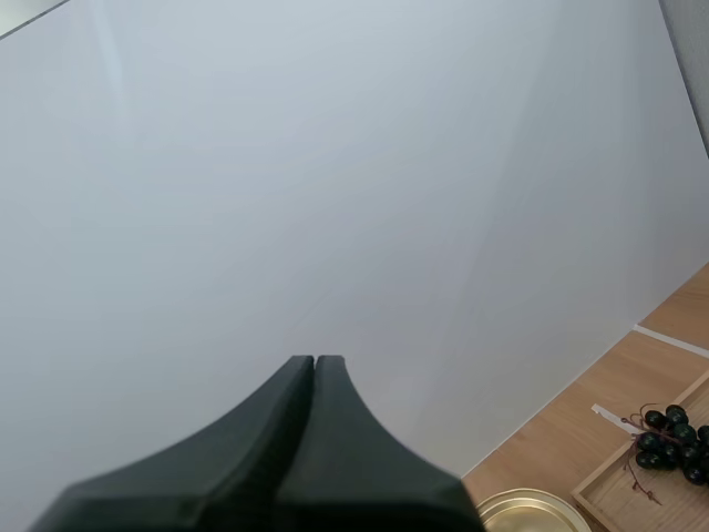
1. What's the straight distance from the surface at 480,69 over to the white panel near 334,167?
about 8.8 inches
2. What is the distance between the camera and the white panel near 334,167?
about 19.6 inches
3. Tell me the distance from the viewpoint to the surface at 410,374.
about 23.5 inches
